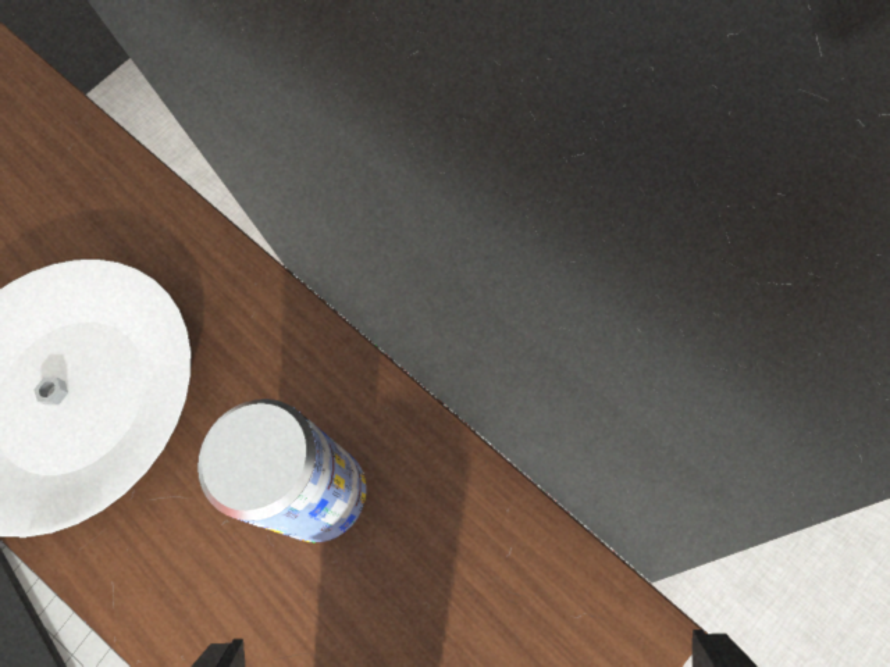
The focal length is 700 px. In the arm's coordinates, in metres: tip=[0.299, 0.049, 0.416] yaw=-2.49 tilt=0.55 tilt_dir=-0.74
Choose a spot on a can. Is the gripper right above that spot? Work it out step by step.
Can: pixel (280, 473)
Going straight down, the gripper lands at: (523, 632)
Offset right in the picture ≈ -0.119 m
Offset up in the picture ≈ 0.081 m
Picture right, in the arm's axes = (cos(yaw), sin(yaw)) = (cos(-2.49), sin(-2.49)) = (-0.795, -0.606)
Picture up, in the arm's axes = (-sin(yaw), cos(yaw)) = (0.606, -0.795)
Move = offset right × picture right + offset up × picture up = -0.119 × (-0.795, -0.606) + 0.081 × (0.606, -0.795) = (0.144, 0.008) m
Goal = tip + move = (0.299, 0.049) + (0.144, 0.008) = (0.443, 0.057) m
Distance to move = √(0.144² + 0.008²) = 0.144 m
Lined up (within 0.02 m)? 0.144 ≥ 0.02, so no
